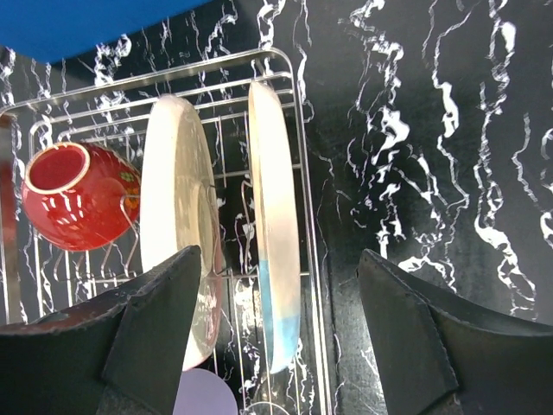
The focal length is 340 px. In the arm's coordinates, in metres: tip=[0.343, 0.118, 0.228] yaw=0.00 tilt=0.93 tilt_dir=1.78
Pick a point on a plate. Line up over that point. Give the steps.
Plate: at (270, 149)
Going straight down, the gripper lands at: (287, 251)
Offset right in the image ≈ -0.011 m
Offset up in the image ≈ 0.054 m
Image right, in the arm's axes = (cos(yaw), sin(yaw)) = (cos(0.00), sin(0.00)) = (1.000, 0.000)
Image up, in the arm's axes = (-sin(yaw), cos(yaw)) = (0.000, 1.000)
Move = offset right × image right + offset up × image up = -0.011 × (1.000, 0.000) + 0.054 × (0.000, 1.000) = (-0.011, 0.054) m
Goal = tip + move = (0.343, 0.118) + (-0.011, 0.054) = (0.332, 0.172) m
Distance to move = √((-0.011)² + 0.054²) = 0.055 m
Lined up already (within 0.02 m)? 0.055 ≥ 0.02, so no
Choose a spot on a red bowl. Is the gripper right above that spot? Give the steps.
Red bowl: at (75, 186)
Going straight down, the gripper lands at: (287, 251)
Offset right in the image ≈ -0.217 m
Offset up in the image ≈ 0.048 m
Image right, in the arm's axes = (cos(yaw), sin(yaw)) = (cos(0.00), sin(0.00)) = (1.000, 0.000)
Image up, in the arm's axes = (-sin(yaw), cos(yaw)) = (0.000, 1.000)
Move = offset right × image right + offset up × image up = -0.217 × (1.000, 0.000) + 0.048 × (0.000, 1.000) = (-0.217, 0.048) m
Goal = tip + move = (0.343, 0.118) + (-0.217, 0.048) = (0.126, 0.166) m
Distance to move = √((-0.217)² + 0.048²) = 0.222 m
Lined up (within 0.02 m)? 0.222 ≥ 0.02, so no
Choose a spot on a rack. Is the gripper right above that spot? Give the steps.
Rack: at (64, 278)
Going straight down, the gripper lands at: (287, 251)
Offset right in the image ≈ -0.361 m
Offset up in the image ≈ -0.059 m
Image right, in the arm's axes = (cos(yaw), sin(yaw)) = (cos(0.00), sin(0.00)) = (1.000, 0.000)
Image up, in the arm's axes = (-sin(yaw), cos(yaw)) = (0.000, 1.000)
Move = offset right × image right + offset up × image up = -0.361 × (1.000, 0.000) + (-0.059) × (0.000, 1.000) = (-0.361, -0.059) m
Goal = tip + move = (0.343, 0.118) + (-0.361, -0.059) = (-0.018, 0.059) m
Distance to move = √((-0.361)² + (-0.059)²) = 0.366 m
Lined up (within 0.02 m)? 0.366 ≥ 0.02, so no
